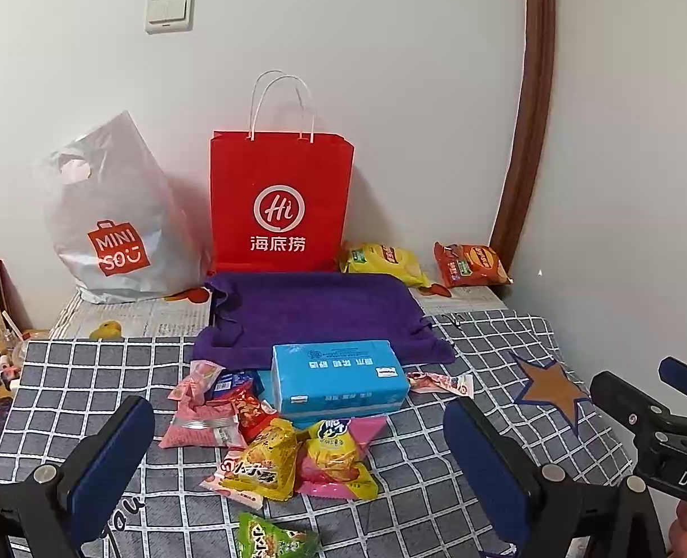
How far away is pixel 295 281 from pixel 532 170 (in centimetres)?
62.3

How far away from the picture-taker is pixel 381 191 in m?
0.721

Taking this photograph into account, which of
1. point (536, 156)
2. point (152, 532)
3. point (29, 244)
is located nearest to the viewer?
point (152, 532)

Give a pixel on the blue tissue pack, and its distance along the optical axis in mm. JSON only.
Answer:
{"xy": [339, 376], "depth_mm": 384}

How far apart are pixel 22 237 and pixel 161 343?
49.7 centimetres

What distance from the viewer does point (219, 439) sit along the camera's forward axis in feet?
1.021

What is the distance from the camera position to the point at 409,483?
1.048 feet

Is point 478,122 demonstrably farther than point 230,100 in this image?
Yes

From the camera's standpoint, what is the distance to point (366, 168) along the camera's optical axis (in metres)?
0.687

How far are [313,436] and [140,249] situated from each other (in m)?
0.388

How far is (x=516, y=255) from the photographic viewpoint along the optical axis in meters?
0.823

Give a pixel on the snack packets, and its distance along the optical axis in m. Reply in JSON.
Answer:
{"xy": [283, 449], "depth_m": 0.276}

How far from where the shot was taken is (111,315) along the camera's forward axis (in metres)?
0.478

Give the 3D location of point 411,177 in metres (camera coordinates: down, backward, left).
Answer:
(-0.220, -0.722, -0.151)

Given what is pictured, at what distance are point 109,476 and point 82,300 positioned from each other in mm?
594

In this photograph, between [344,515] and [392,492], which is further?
[392,492]

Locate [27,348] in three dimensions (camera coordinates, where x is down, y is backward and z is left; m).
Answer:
(0.094, -0.340, 0.452)

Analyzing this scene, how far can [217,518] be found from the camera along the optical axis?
25.5 cm

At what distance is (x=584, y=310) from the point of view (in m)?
0.606
